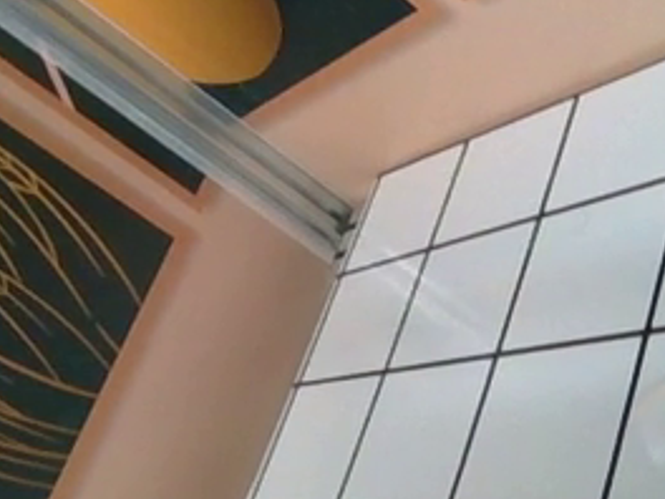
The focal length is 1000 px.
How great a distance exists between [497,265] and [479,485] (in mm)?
159

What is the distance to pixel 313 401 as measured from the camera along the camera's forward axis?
728mm

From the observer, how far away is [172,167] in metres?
0.84

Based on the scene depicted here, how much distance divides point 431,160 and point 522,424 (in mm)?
298

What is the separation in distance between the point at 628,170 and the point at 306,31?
0.829 ft

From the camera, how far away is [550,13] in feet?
2.14

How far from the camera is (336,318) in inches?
30.46

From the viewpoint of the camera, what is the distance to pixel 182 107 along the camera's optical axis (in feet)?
2.73

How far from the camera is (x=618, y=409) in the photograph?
51.0 centimetres

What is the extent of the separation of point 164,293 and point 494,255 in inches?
11.02

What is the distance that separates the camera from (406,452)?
0.61 m

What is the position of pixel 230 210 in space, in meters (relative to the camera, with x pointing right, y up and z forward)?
(-0.090, 0.033, 0.866)

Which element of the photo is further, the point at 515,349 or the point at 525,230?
the point at 525,230

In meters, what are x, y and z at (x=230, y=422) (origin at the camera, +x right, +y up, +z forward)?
(-0.084, -0.142, 0.809)

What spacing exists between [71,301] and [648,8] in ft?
1.45

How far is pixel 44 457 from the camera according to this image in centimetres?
71.2

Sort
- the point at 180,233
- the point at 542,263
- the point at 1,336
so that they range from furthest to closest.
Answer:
the point at 180,233
the point at 1,336
the point at 542,263

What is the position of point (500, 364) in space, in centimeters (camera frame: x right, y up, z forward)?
(9.5, -6.7, 59.6)

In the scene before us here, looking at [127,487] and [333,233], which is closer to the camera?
[127,487]

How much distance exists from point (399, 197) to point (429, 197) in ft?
0.13

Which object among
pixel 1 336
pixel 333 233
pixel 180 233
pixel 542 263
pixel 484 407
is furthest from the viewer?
pixel 333 233

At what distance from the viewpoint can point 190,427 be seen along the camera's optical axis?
78.7 centimetres

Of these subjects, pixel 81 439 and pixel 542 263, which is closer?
pixel 542 263
